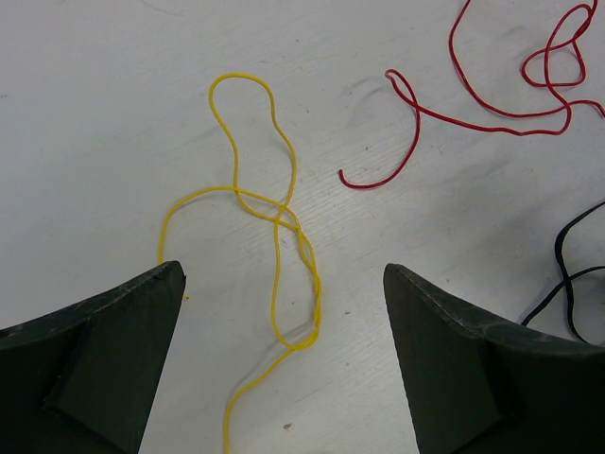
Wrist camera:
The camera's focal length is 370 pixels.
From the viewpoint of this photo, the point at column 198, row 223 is 317 millimetres away.
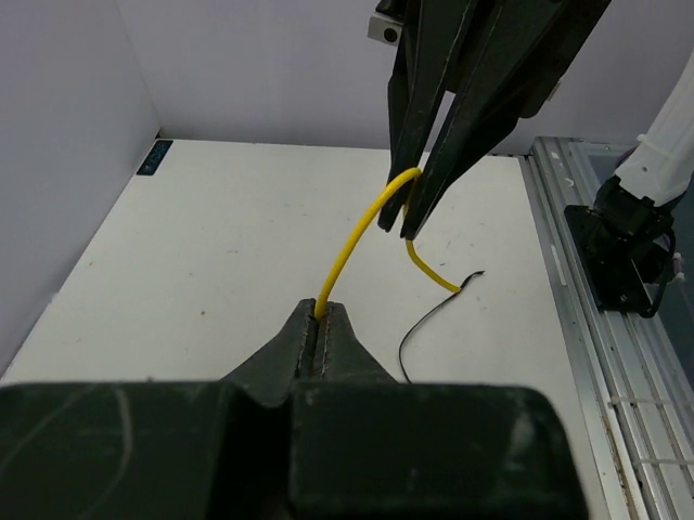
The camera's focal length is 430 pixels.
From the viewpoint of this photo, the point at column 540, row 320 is 569 millimetres away.
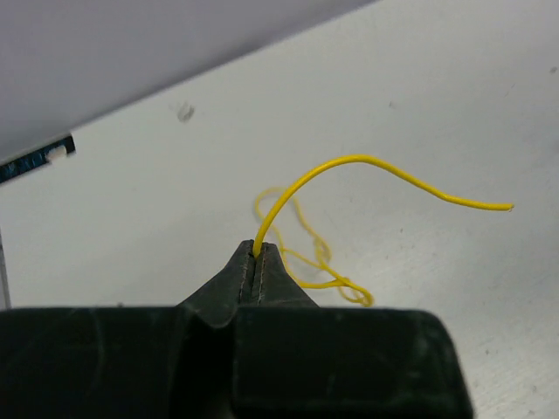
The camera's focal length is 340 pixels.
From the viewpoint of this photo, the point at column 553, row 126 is 396 millimetres away.
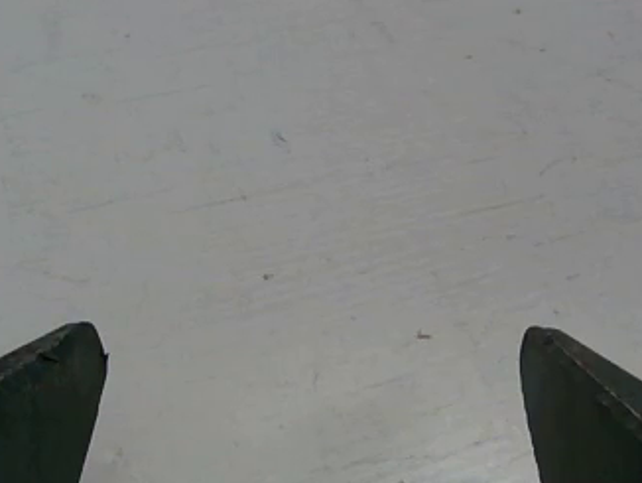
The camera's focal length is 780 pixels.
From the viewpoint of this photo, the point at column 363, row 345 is 213 millimetres away.
